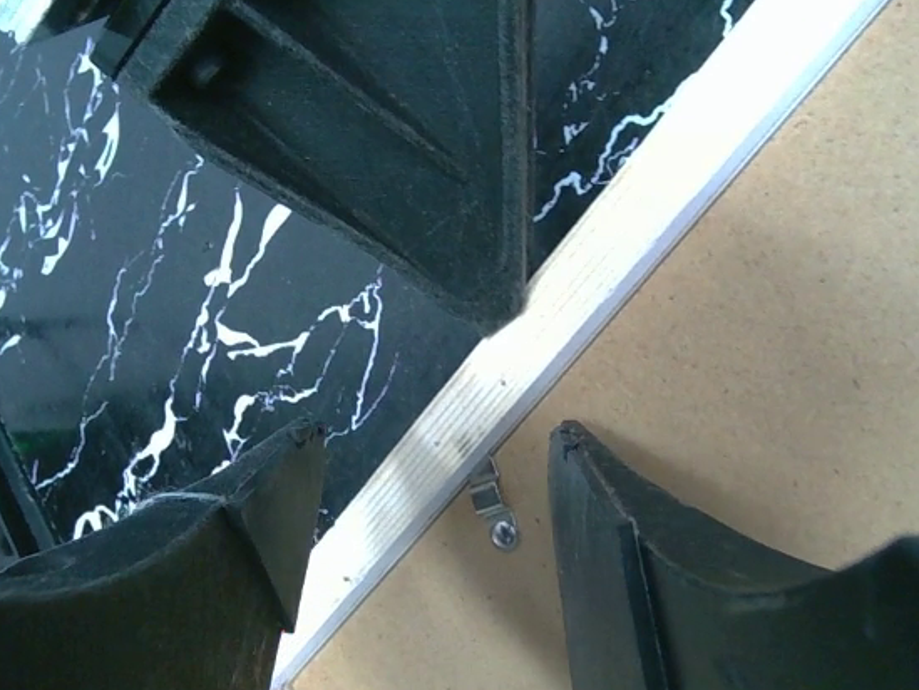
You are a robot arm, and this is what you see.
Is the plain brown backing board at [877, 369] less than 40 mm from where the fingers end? no
